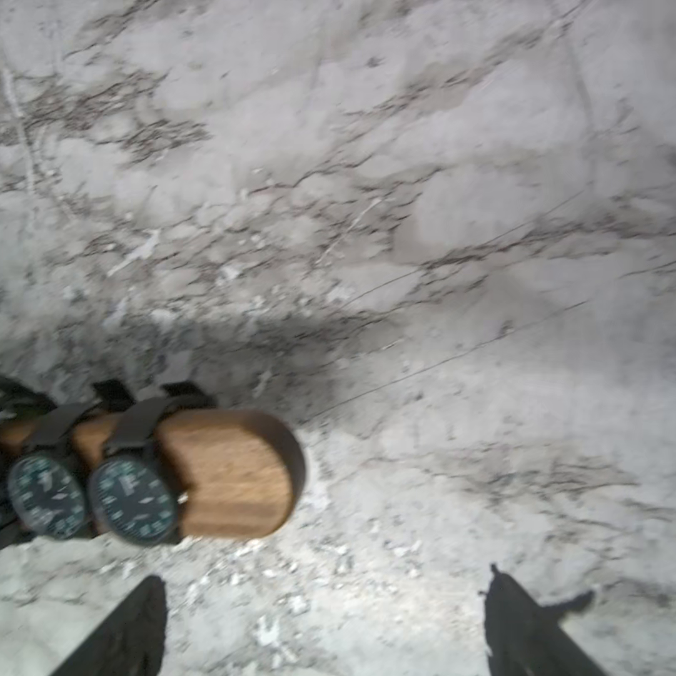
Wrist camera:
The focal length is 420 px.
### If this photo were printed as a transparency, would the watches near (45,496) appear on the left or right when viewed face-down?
right

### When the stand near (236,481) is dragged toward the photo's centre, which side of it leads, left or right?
right

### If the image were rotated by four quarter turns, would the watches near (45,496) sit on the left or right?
left

